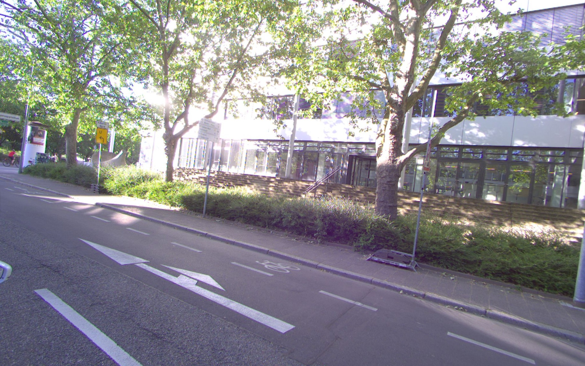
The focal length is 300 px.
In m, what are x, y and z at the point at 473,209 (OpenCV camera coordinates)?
(8.16, 0.80, 13.62)

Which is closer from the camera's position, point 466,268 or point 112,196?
point 466,268

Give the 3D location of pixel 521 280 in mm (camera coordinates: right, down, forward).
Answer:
(4922, 1849, 6495)

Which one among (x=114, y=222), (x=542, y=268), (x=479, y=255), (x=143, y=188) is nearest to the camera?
(x=542, y=268)

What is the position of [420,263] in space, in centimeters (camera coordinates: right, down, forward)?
(314, 173, 744)

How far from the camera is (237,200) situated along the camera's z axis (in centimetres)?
1145

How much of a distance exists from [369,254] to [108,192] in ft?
43.7

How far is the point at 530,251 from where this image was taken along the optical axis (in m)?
7.23

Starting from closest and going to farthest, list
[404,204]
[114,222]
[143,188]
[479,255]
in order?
[479,255] → [114,222] → [143,188] → [404,204]

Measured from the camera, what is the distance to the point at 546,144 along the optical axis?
1635 centimetres

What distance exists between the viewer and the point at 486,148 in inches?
708

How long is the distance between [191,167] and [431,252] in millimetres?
26104

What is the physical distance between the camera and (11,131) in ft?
156

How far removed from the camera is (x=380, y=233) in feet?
26.3

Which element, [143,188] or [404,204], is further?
[404,204]

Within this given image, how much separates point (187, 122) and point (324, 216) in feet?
32.7

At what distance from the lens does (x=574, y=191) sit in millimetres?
17259

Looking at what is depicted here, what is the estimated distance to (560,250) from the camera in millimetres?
7185

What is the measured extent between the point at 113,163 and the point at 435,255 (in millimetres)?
18076

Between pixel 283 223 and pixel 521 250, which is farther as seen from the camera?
pixel 283 223

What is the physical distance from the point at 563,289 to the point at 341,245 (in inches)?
190

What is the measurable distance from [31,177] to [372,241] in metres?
23.3

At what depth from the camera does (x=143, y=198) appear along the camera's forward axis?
13.8 meters
